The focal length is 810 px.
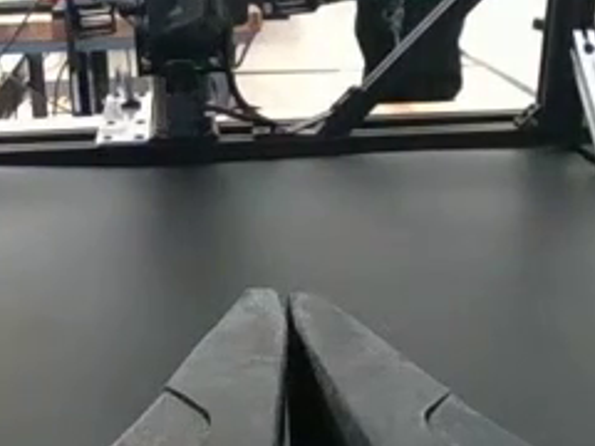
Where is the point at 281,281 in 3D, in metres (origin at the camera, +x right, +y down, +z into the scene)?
(-0.012, 0.037, 0.521)

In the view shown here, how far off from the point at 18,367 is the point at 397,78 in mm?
470

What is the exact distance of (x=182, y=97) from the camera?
734mm

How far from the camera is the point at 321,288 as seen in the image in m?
0.512

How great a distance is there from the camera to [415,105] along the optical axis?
33.35 inches

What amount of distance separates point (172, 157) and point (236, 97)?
0.095 m

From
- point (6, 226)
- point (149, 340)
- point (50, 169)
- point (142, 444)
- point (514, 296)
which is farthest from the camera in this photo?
point (50, 169)

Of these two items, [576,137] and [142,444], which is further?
[576,137]

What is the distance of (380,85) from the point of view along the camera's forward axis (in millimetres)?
760

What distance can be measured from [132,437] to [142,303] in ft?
1.424

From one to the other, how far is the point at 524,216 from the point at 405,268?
0.134 meters

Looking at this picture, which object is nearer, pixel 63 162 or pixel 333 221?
pixel 333 221

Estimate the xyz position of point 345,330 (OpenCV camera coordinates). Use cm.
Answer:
(0.5, 1.2, 9.1)

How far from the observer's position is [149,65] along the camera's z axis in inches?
28.25

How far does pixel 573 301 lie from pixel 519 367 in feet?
0.295

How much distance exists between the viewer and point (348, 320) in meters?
0.094

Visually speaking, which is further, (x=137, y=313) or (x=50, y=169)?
(x=50, y=169)

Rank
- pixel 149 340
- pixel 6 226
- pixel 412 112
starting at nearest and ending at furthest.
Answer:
pixel 149 340 < pixel 6 226 < pixel 412 112

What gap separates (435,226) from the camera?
0.605m

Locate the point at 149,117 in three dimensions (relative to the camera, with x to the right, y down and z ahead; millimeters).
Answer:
(-144, -102, 765)

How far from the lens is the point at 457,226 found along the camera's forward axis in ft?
1.988

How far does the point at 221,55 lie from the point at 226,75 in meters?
0.034

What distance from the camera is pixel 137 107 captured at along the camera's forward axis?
2.715 feet
